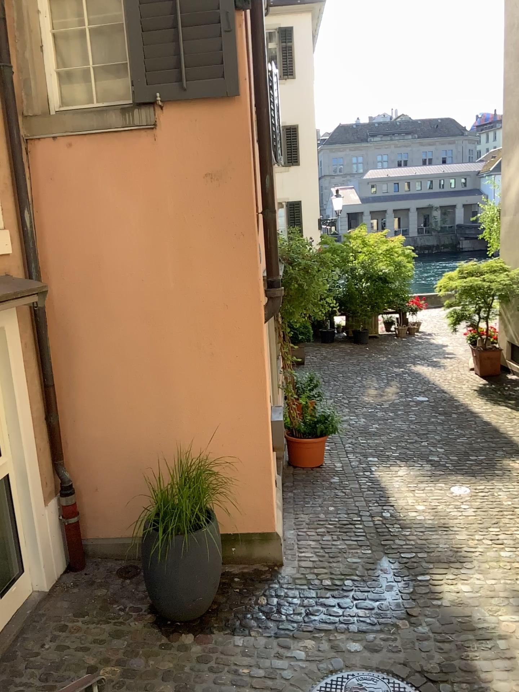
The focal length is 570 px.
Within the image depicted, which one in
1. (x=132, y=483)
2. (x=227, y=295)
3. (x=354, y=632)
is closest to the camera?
(x=354, y=632)

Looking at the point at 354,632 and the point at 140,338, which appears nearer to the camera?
the point at 354,632

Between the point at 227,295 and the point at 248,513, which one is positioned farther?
the point at 248,513

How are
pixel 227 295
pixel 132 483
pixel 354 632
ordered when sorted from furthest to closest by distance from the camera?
pixel 132 483 > pixel 227 295 > pixel 354 632

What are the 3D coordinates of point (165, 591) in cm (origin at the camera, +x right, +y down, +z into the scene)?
(-63, 164, 379)

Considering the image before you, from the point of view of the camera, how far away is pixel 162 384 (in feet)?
14.5

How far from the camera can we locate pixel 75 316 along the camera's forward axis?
4.37 m

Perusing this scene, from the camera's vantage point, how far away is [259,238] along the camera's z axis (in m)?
4.15

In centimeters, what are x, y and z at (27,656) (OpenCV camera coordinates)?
(-145, 195, 357)

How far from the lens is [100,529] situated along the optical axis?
466cm

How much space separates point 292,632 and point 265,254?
2637 millimetres

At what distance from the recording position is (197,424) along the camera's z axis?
445 cm

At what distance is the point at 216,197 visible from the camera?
4082 mm

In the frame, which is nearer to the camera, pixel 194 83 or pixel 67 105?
pixel 194 83

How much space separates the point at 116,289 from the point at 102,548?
210cm

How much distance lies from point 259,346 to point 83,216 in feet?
5.28

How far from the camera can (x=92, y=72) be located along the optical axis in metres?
4.27

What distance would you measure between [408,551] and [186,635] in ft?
6.29

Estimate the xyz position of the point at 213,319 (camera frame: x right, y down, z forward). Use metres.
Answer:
(-0.35, -0.19, 4.27)

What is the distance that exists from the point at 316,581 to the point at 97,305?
105 inches

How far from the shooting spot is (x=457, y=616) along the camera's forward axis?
385cm

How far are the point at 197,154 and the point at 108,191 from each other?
0.72 meters

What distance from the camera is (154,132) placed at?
13.3 feet
